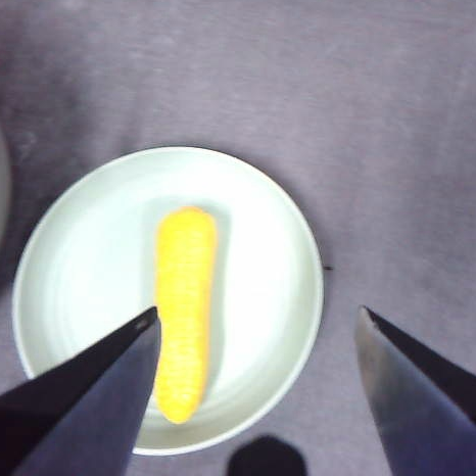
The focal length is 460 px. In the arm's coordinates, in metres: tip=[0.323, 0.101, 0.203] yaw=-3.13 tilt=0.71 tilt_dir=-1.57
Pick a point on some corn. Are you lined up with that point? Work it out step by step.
Corn: at (186, 240)
Going straight down, the gripper lands at: (254, 359)
Gap right in the picture ~ -0.045 m
Gap up in the picture ~ 0.072 m
Picture right, in the arm's axes = (cos(yaw), sin(yaw)) = (cos(-3.13), sin(-3.13)) = (-1.000, -0.012)
Picture up, in the arm's axes = (-sin(yaw), cos(yaw)) = (0.012, -1.000)
Move = gap right * picture right + gap up * picture up = -0.045 * (-1.000, -0.012) + 0.072 * (0.012, -1.000) = (0.046, -0.071) m
New position = tip + move = (0.323, 0.101) + (0.046, -0.071) = (0.369, 0.030) m
Length of the move = sqrt(0.046**2 + (-0.071)**2) = 0.085 m
Lined up (within 0.02 m)? 0.085 >= 0.02, so no
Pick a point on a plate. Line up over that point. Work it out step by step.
Plate: at (84, 281)
Going straight down, the gripper lands at: (254, 359)
Gap right in the picture ~ -0.121 m
Gap up in the picture ~ 0.052 m
Picture right, in the arm's axes = (cos(yaw), sin(yaw)) = (cos(-3.13), sin(-3.13)) = (-1.000, -0.012)
Picture up, in the arm's axes = (-sin(yaw), cos(yaw)) = (0.012, -1.000)
Move = gap right * picture right + gap up * picture up = -0.121 * (-1.000, -0.012) + 0.052 * (0.012, -1.000) = (0.122, -0.051) m
New position = tip + move = (0.323, 0.101) + (0.122, -0.051) = (0.445, 0.050) m
Length of the move = sqrt(0.122**2 + (-0.051)**2) = 0.132 m
Lined up already (within 0.02 m)? 0.132 >= 0.02, so no
